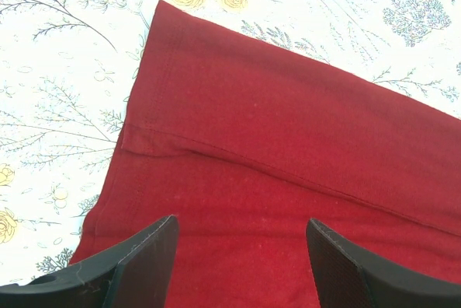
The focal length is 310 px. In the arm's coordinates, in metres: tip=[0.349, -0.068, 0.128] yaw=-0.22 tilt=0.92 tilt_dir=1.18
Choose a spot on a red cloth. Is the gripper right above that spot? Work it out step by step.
Red cloth: at (249, 138)
Where the gripper would land: (213, 212)
Error right in the picture ≈ 0.029 m
Error up in the picture ≈ 0.061 m
Picture right, in the arm's axes = (cos(yaw), sin(yaw)) = (cos(-0.22), sin(-0.22)) = (0.976, -0.218)
Picture up, in the arm's axes = (-sin(yaw), cos(yaw)) = (0.218, 0.976)
Move = error right × picture right + error up × picture up = 0.029 × (0.976, -0.218) + 0.061 × (0.218, 0.976) = (0.042, 0.053) m
Goal = tip + move = (0.349, -0.068) + (0.042, 0.053) = (0.391, -0.015) m
Length of the move = √(0.042² + 0.053²) = 0.068 m
Lined up (within 0.02 m)? 0.068 ≥ 0.02, so no
